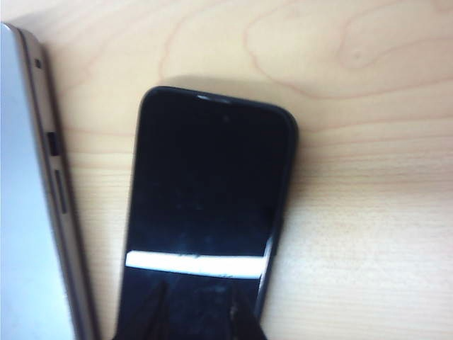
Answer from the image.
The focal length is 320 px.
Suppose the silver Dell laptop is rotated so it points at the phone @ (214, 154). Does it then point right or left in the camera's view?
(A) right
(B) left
(A)

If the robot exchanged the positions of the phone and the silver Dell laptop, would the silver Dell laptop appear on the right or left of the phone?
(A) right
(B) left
(A)

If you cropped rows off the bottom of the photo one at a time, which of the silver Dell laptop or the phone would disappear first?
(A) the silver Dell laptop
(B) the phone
(A)

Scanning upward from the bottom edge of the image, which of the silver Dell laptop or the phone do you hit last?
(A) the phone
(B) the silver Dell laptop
(A)

